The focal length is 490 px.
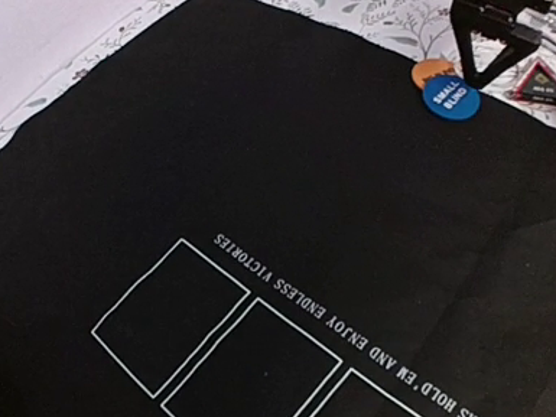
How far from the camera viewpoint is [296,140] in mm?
388

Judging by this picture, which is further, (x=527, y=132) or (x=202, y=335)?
(x=527, y=132)

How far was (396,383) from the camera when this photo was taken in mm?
271

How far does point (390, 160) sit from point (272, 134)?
98 mm

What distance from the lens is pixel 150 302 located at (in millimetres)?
328

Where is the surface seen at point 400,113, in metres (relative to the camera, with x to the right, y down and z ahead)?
(0.099, -0.078, 0.388)

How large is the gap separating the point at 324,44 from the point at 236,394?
32.8 centimetres

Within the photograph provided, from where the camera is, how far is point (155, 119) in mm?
431

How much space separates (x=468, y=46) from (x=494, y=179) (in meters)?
0.100

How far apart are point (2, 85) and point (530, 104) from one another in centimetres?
51.9

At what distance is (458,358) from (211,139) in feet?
0.843

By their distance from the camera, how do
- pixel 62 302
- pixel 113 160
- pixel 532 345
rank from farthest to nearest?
1. pixel 113 160
2. pixel 62 302
3. pixel 532 345

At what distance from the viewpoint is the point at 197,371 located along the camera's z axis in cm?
29.5

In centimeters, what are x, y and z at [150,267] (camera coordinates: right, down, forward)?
(-9.1, 4.2, 34.4)

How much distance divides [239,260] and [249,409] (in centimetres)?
10.3

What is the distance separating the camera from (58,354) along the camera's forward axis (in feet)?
1.032

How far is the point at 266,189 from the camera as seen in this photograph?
365 millimetres

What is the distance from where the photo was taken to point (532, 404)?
248 millimetres

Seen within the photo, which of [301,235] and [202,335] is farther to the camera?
[301,235]

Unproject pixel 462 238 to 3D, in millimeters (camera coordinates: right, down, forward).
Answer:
(125, 20, 317)

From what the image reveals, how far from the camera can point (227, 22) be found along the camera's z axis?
19.62 inches

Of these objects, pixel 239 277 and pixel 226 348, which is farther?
pixel 239 277

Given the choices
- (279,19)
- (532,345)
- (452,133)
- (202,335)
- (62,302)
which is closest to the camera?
(532,345)
